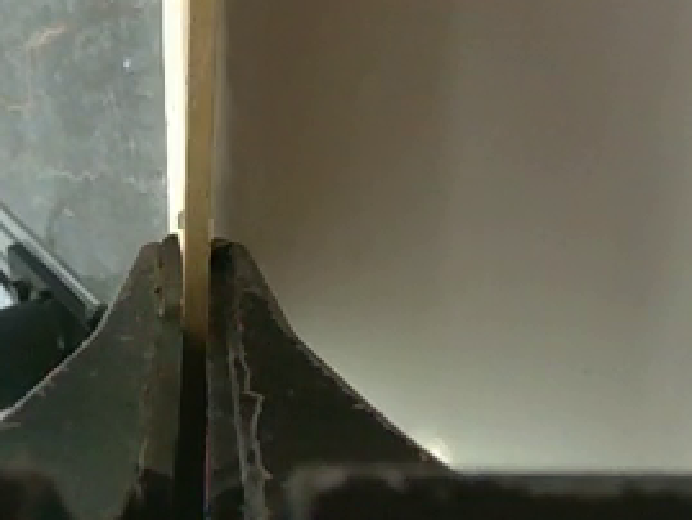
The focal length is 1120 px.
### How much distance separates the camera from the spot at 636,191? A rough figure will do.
~26cm

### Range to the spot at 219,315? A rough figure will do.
~11cm

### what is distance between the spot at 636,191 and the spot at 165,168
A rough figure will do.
~30cm

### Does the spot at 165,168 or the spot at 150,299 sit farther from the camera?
the spot at 165,168

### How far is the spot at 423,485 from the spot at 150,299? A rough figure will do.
~8cm

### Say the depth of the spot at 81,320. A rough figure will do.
~69cm

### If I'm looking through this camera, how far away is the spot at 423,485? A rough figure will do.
~4cm

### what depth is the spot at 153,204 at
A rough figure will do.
~54cm

